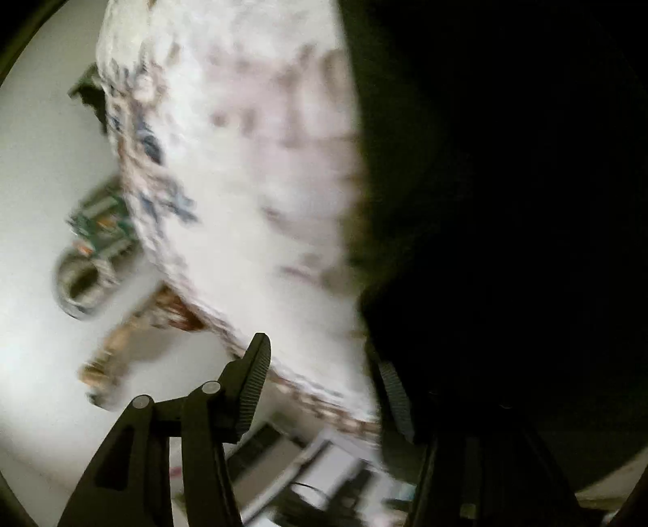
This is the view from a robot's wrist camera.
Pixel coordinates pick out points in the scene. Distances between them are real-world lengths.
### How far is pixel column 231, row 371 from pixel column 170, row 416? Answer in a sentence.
The real-world distance between pixel column 231, row 371 and pixel column 170, row 416 is approximately 31 mm.

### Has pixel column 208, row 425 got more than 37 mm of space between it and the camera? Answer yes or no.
yes

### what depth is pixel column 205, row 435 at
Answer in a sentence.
Measured from the camera, pixel column 205, row 435 is 54 mm away.

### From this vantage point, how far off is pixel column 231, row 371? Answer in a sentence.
The distance between the lens and pixel column 231, row 371 is 86 mm.

